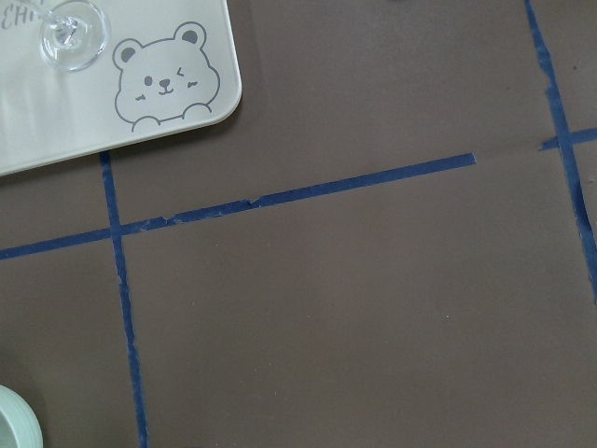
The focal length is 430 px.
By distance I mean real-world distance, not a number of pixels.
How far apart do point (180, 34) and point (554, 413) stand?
18.07 inches

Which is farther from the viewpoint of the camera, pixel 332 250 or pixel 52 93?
pixel 52 93

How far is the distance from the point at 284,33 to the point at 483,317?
30.2cm

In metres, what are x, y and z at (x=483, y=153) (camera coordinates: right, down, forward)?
(0.154, -0.058, 0.362)

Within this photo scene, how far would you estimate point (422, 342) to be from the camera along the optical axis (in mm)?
358

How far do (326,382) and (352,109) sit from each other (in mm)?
236

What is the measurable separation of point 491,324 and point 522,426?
0.08 m

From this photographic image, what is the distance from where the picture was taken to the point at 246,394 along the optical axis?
0.37 m

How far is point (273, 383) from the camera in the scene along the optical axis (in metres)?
0.37

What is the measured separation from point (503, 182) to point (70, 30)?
424 millimetres

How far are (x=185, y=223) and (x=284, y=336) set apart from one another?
0.14 meters

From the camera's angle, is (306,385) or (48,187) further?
(48,187)

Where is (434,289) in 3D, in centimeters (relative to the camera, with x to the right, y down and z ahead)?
(11.2, 5.6, 36.0)

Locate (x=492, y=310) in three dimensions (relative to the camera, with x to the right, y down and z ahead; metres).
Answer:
(0.157, 0.072, 0.352)

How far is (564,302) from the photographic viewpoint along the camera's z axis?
34.5 cm

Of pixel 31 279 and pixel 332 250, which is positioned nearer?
pixel 332 250

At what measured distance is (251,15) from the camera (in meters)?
0.40

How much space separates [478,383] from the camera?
1.147 feet

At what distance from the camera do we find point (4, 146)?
1.378 ft

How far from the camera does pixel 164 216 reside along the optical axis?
1.298 feet

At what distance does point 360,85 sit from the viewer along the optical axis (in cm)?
38.0
